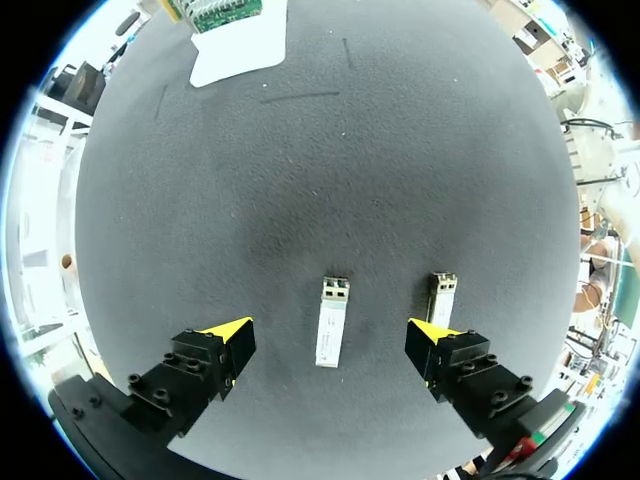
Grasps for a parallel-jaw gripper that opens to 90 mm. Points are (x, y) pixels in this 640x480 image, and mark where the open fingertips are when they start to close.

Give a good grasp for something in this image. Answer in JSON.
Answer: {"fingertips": [[299, 321], [361, 326]]}

